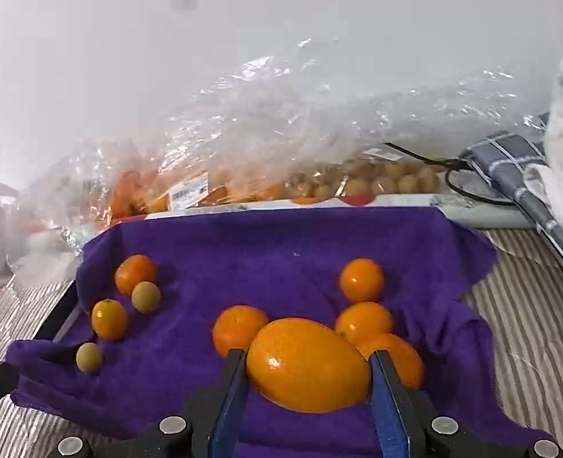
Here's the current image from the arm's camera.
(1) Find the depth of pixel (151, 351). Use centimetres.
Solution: Around 24.1 cm.
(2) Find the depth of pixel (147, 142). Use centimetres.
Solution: Around 45.2 cm.
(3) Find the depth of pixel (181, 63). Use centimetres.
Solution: Around 41.1 cm.
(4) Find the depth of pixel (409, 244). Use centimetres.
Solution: Around 25.9 cm.
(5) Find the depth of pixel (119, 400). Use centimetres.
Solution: Around 20.6 cm.
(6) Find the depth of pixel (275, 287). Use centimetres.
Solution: Around 27.2 cm.
